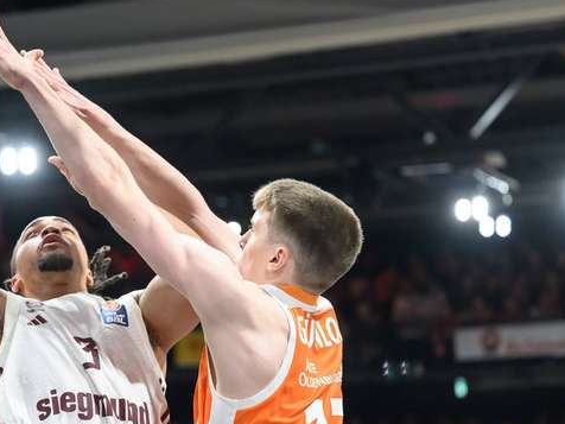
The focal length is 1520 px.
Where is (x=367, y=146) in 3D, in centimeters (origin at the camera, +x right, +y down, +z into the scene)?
(115, -89, 2081)

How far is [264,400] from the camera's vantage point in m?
4.06

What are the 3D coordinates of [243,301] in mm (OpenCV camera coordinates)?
(-102, 236, 4020)

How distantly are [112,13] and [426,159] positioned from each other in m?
5.66

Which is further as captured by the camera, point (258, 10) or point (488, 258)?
point (488, 258)

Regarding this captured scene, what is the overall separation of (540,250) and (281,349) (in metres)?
24.0

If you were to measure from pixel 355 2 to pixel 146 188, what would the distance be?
10277 millimetres

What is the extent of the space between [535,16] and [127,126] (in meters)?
7.06

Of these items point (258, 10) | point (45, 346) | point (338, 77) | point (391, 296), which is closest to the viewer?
point (45, 346)

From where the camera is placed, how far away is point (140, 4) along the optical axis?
15.3m

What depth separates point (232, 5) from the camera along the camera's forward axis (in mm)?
14990

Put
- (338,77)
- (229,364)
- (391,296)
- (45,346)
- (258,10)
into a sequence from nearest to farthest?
(229,364)
(45,346)
(258,10)
(338,77)
(391,296)

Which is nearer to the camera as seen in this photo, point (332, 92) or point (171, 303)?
point (171, 303)

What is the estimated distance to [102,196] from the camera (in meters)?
4.07

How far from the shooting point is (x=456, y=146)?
1908cm

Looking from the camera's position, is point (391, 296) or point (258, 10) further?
point (391, 296)

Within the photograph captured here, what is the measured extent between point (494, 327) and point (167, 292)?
19.7 m

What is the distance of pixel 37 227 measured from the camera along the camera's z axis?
5.13 m

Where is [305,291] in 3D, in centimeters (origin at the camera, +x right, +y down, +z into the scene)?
(6, 22, 426)

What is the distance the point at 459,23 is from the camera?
14935 mm

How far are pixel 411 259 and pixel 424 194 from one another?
4.70 meters

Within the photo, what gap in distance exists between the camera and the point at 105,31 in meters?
15.7

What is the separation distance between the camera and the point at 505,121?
72.2 feet
